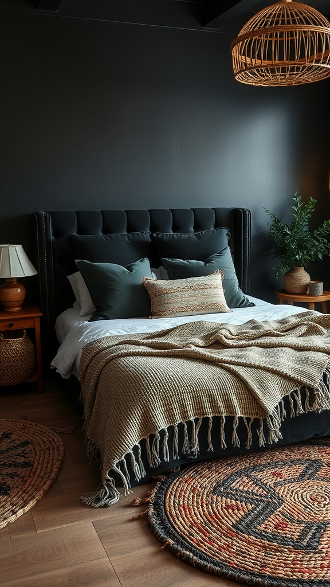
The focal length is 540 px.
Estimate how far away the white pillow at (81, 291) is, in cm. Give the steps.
Edges: (72, 274), (87, 314)
True size ≈ 31.8 cm
Size in pixels = √((87 - 72)² + (314 - 274)²) = 43 px
Depth = focal length · true size / size in pixels = 540 · 31.8 / 43 = 399.3 cm
